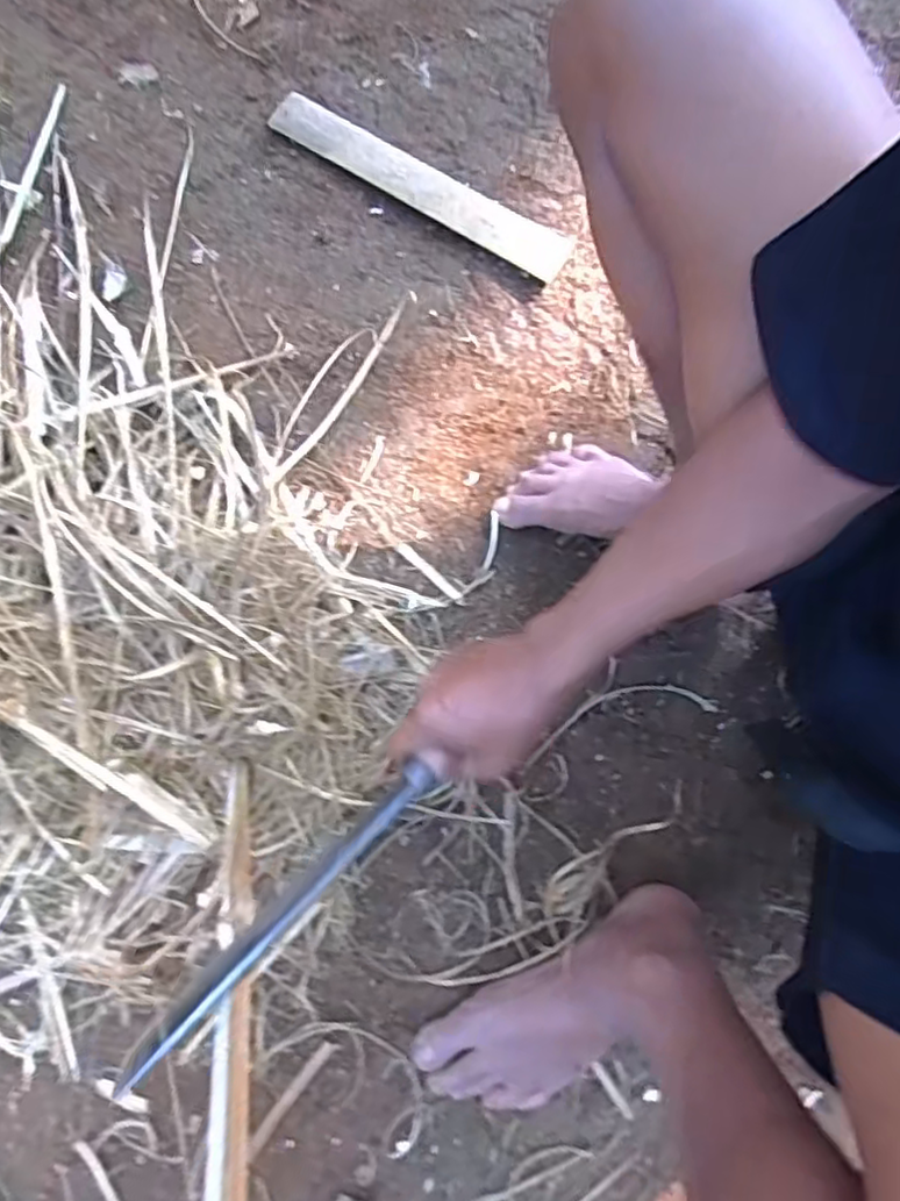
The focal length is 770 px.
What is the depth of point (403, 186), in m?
0.76
